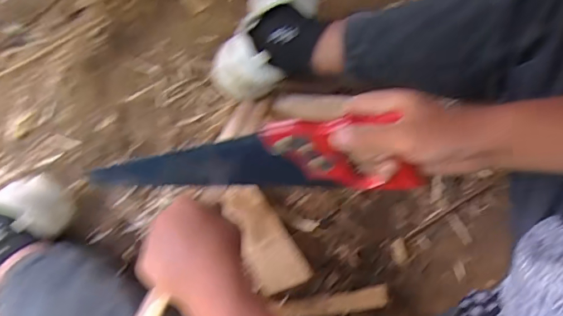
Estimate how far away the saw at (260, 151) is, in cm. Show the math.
Edge pixels: (89, 176), (423, 176)
True span: about 37.1 cm
Span in the image = 423 - 89 = 334 px
Focal length: about 430 px
Depth = focal length * true span / span in the image = 430 * 37.1 / 334 = 47.8 cm
